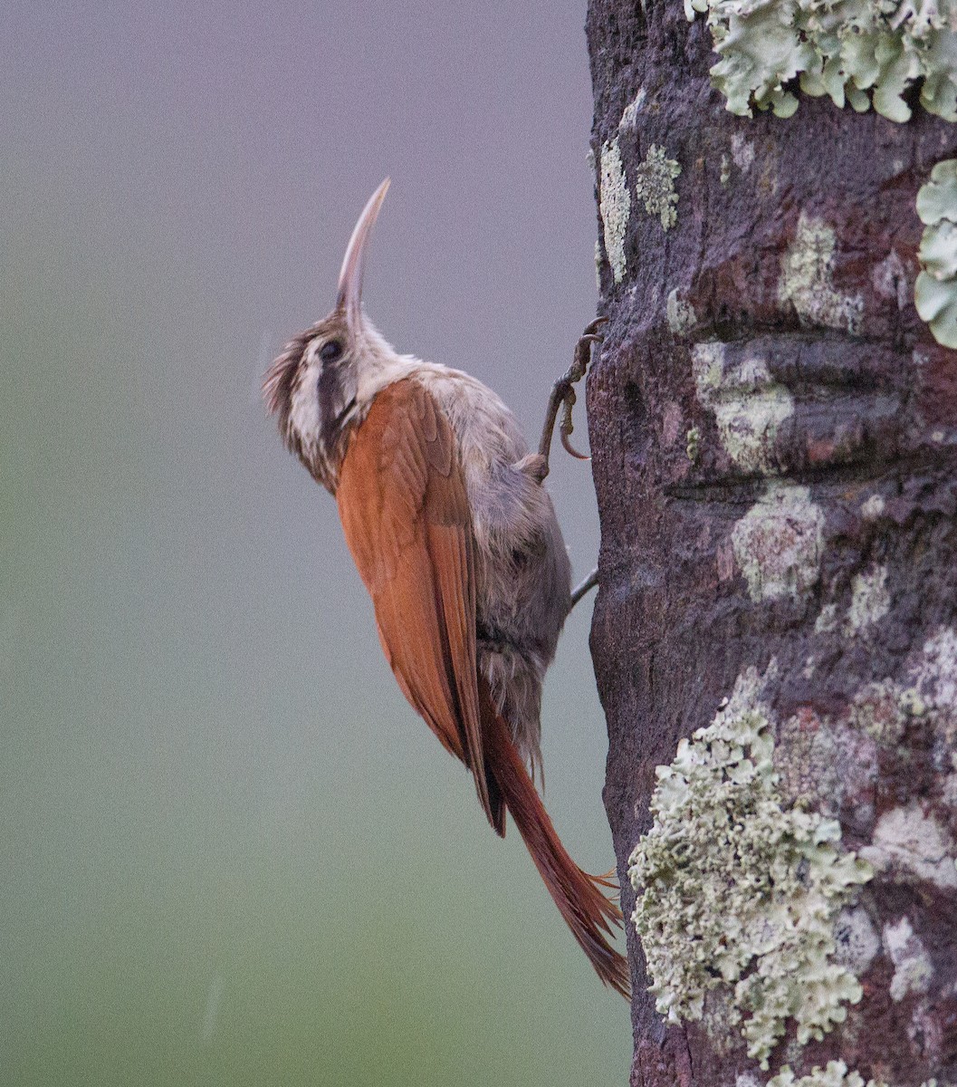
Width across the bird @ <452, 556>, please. Approximately 41 mm.
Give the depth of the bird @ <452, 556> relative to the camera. Approximately 380 mm.
